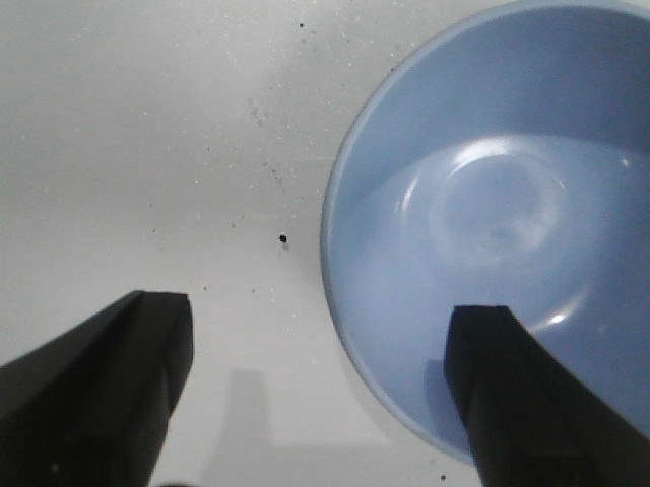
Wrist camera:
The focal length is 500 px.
| point <586, 64> depth from viewpoint (centimetres) | 16.2 |
| far object point <401, 450> vs point <475, 31> | point <401, 450> |
| measured distance point <191, 145> to point <10, 16> (centimetres) | 8.8 |
| point <95, 72> to point <273, 438> dist (centimetres) | 16.5 |
| direct distance point <586, 64>–point <401, 450> (centimetres) | 16.0 |
